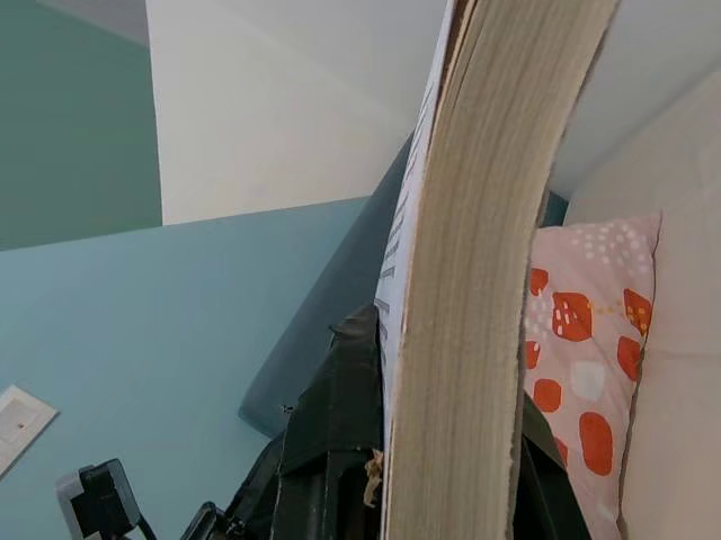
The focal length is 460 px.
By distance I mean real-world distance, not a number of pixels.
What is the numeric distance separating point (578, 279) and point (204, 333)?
25.99 inches

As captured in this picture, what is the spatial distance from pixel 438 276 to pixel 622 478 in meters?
0.663

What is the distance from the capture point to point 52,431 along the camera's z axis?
732mm

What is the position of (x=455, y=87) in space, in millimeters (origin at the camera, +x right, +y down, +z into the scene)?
(13, -24, 61)

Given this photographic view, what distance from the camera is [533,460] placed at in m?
0.072

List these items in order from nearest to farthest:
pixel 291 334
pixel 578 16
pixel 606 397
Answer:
pixel 578 16 → pixel 606 397 → pixel 291 334

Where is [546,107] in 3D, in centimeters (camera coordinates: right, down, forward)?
(2.5, -2.1, 6.1)

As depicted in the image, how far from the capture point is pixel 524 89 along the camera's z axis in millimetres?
60

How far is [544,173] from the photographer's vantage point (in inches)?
2.49

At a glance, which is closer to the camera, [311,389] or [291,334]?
[311,389]

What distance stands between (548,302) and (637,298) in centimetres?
13.1

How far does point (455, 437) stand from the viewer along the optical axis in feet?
0.205

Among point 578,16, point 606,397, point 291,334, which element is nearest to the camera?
point 578,16

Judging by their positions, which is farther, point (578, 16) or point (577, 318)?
point (577, 318)

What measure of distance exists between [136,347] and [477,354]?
88.3cm

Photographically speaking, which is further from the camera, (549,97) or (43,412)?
(43,412)

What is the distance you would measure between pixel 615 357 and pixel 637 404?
6.6 centimetres

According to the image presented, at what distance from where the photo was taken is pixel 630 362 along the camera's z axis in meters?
0.640

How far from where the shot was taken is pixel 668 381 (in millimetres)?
587

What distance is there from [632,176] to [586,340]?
452 mm

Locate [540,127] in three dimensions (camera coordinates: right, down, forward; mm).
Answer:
(24, -19, 62)

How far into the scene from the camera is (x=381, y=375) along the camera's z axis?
0.073m

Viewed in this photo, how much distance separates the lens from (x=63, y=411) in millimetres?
753
